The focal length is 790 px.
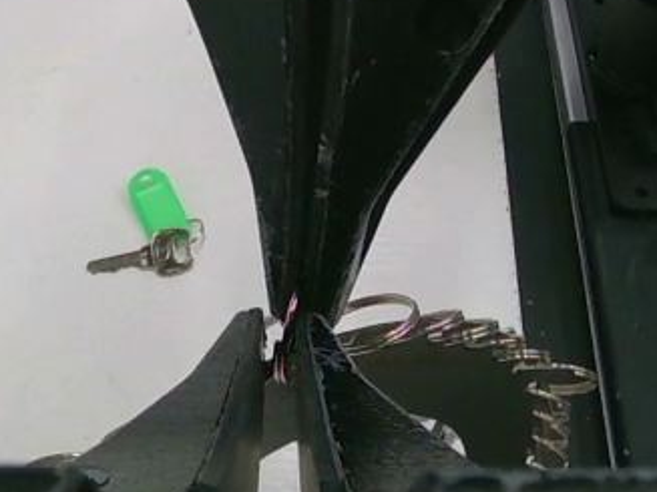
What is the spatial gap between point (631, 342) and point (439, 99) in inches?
11.55

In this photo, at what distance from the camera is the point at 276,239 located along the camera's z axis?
14.0 centimetres

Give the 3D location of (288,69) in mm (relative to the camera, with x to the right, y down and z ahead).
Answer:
(-6, -25, 110)

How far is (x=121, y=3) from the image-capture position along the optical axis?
49.3 cm

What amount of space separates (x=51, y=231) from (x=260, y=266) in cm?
11.1

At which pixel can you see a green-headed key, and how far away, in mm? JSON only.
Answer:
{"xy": [159, 201], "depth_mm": 400}

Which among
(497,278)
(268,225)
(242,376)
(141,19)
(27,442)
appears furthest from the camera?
(141,19)

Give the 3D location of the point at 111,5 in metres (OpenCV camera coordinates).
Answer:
(-0.138, -0.153, 0.492)

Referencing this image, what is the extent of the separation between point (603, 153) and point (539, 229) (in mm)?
53

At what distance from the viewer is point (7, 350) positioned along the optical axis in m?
0.362

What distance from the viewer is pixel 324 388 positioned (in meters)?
0.106

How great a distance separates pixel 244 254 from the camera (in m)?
0.392

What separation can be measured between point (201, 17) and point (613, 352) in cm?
30.7

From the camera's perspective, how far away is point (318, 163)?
0.409ft

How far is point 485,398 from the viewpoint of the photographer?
18.5 centimetres

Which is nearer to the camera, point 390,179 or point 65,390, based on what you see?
point 390,179

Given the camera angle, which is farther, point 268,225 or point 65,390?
point 65,390

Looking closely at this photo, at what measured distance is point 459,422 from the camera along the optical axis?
0.617ft
